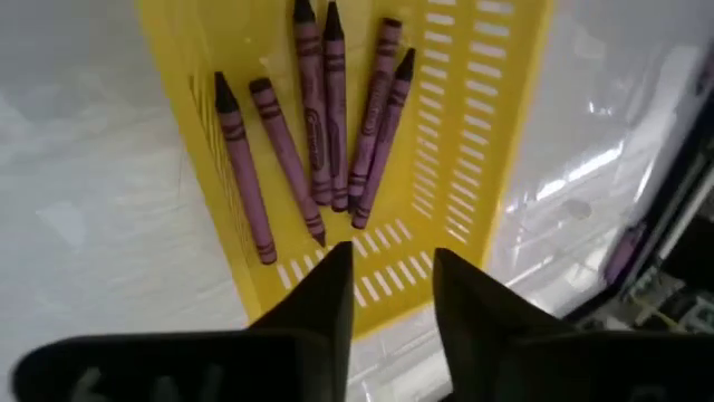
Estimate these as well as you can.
1. Does the spot at (587, 21) appear closer to the camera than the spot at (25, 51) in this picture? True or false?
false
2. Does the spot at (17, 76) appear closer to the camera than the spot at (356, 334) in this picture? True or false?
true
3. Does the spot at (330, 115) appear closer to the camera than the spot at (222, 39) in this picture? True or false?
false
4. Guess how far the spot at (67, 254) is from the lens. (in meters)
0.137m
